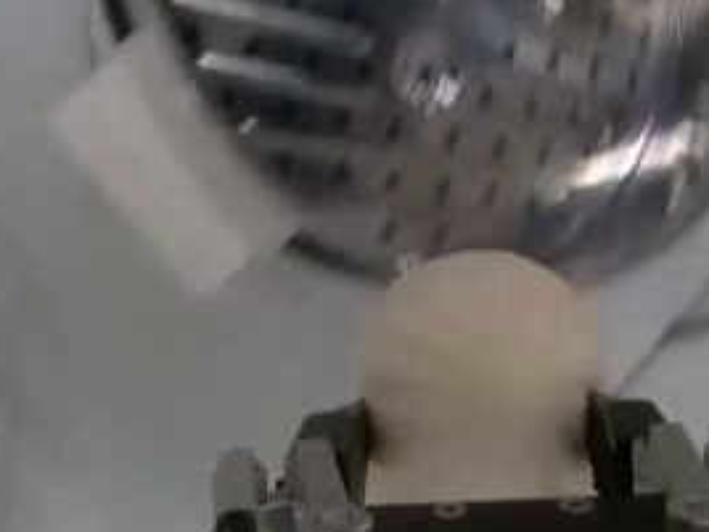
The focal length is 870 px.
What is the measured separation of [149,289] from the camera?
502 mm

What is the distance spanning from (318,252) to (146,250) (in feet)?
0.64

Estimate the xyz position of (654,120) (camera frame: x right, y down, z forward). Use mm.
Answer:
(144, -70, 404)

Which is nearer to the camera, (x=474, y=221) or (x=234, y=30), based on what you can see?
(x=234, y=30)

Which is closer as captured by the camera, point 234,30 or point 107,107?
point 107,107

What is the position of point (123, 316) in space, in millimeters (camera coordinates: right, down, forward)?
(-126, 27, 497)

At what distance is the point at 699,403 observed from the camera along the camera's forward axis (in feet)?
2.04

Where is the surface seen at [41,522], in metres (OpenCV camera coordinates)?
(-0.166, 0.136, 0.488)

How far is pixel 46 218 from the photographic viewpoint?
18.87 inches

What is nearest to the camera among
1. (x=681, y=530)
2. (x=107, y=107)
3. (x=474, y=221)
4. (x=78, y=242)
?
(x=681, y=530)

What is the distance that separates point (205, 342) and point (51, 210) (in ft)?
0.36

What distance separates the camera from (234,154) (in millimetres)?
312

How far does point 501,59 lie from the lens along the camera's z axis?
401 mm

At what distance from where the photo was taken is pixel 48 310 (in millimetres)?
483

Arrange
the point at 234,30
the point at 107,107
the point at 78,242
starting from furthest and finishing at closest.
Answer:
the point at 78,242 → the point at 234,30 → the point at 107,107

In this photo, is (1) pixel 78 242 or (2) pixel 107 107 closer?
(2) pixel 107 107

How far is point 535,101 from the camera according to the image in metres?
0.41

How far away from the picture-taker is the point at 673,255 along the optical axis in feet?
2.06

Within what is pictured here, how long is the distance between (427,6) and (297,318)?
0.720 ft

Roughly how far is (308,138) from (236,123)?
0.03 meters

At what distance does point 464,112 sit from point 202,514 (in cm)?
28.3

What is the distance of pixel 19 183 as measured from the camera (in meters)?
0.47

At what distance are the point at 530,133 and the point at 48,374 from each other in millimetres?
285
